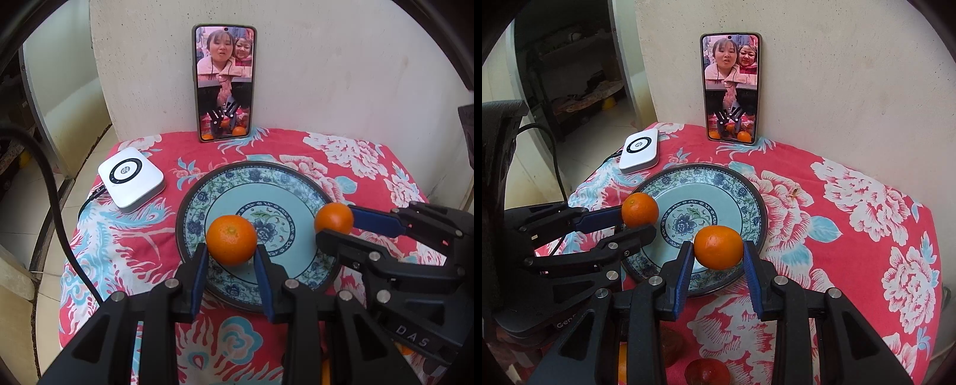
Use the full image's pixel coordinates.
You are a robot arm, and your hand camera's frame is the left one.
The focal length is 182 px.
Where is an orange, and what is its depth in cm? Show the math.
Location: (231, 240)
Opposite edges: (205, 240), (257, 240)
Size in pixels = 257 - 205 = 52 px
Physical size ~ 3.3 cm
Distance from the camera = focal length * physical size / size in pixels = 182 * 3.3 / 52 = 11.6 cm
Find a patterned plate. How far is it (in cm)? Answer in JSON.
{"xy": [190, 219], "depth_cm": 15.2}
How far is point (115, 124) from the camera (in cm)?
22.1
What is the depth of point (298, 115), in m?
0.246
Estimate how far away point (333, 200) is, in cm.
18.3
